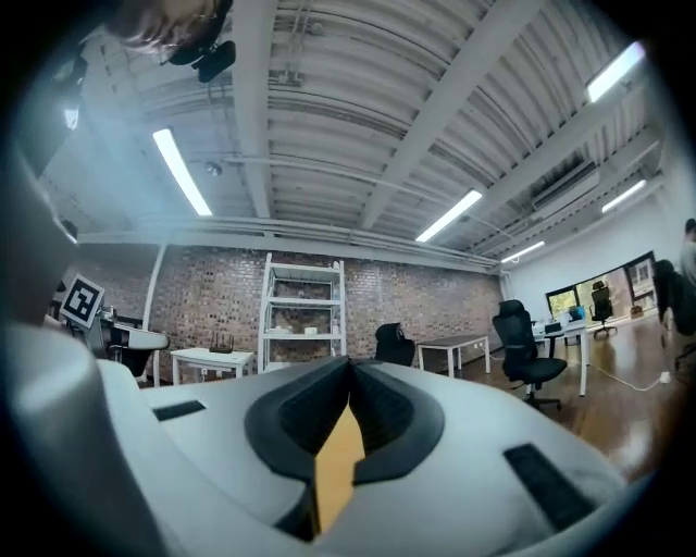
estimated depth of point (218,234): 239cm
point (472,341) range from camera: 229cm
estimated depth of point (411,187): 214cm
point (389,281) camera depth: 309cm
